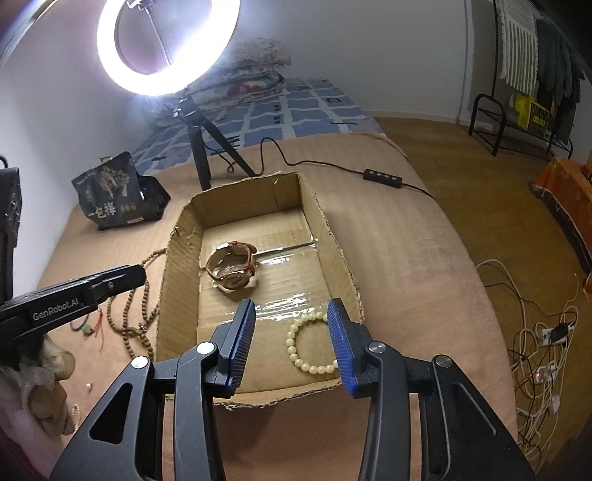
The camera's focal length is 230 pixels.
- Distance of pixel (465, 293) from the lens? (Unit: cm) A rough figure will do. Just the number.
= 21
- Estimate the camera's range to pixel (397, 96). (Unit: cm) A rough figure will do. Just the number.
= 125
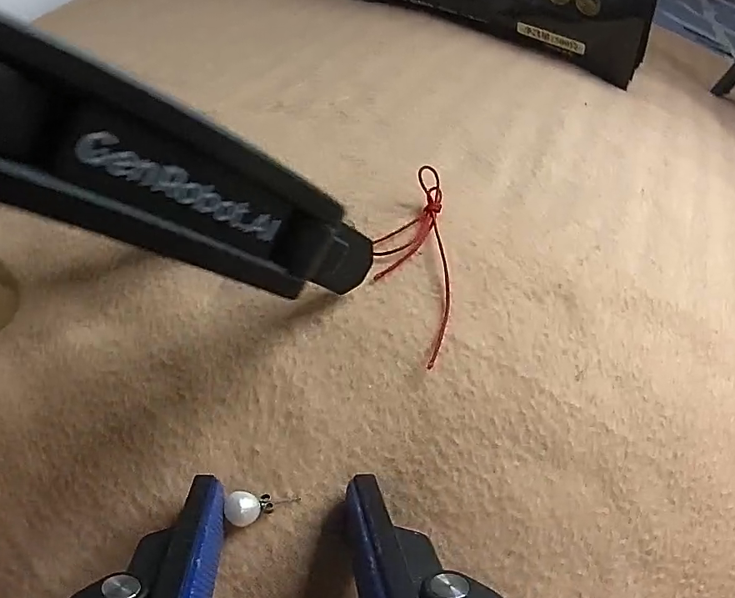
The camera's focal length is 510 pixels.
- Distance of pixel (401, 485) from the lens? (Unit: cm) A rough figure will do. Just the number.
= 12
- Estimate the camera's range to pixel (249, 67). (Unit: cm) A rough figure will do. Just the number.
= 26
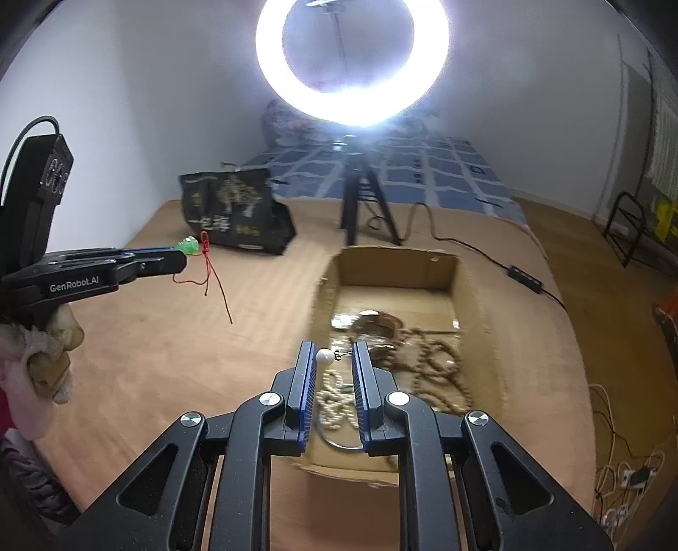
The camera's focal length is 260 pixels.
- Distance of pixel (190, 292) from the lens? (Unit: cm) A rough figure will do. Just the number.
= 38
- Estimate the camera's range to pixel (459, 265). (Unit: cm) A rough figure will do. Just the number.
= 31
